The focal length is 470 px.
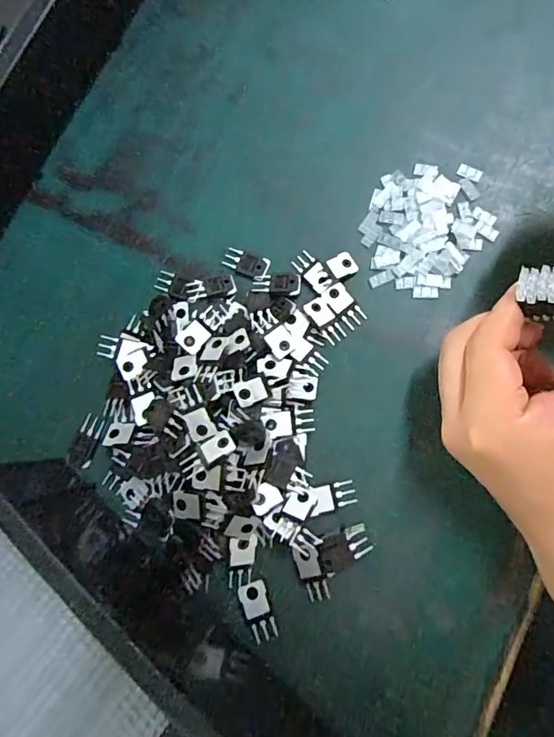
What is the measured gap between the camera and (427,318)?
0.29 m

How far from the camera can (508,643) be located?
0.27 metres

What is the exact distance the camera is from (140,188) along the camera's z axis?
33.5 centimetres

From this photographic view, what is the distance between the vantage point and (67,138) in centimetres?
34.8

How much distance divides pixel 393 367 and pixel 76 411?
0.21 metres

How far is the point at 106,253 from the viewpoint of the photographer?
0.34 metres

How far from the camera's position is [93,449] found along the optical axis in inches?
12.79

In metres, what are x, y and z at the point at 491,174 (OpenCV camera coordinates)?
(0.144, -0.130, 0.288)

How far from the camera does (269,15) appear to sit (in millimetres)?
325

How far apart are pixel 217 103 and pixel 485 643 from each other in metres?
0.38

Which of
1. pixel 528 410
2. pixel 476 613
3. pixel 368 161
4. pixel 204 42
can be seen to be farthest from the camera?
pixel 204 42

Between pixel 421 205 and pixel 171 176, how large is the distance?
17.9 cm

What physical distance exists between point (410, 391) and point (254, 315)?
107 mm

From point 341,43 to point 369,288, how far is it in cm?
19.6

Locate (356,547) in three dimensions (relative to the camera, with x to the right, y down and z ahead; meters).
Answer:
(0.047, 0.099, 0.286)

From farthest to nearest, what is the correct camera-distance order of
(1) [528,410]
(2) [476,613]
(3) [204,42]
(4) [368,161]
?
(3) [204,42]
(4) [368,161]
(2) [476,613]
(1) [528,410]

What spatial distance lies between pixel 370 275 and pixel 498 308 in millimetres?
92

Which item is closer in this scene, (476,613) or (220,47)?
(476,613)

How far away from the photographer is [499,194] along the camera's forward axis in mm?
286

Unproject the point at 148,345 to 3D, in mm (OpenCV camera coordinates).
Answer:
(-81, -18, 314)

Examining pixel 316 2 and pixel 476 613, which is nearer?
pixel 476 613

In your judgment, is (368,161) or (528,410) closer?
(528,410)

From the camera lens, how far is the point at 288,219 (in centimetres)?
31.1
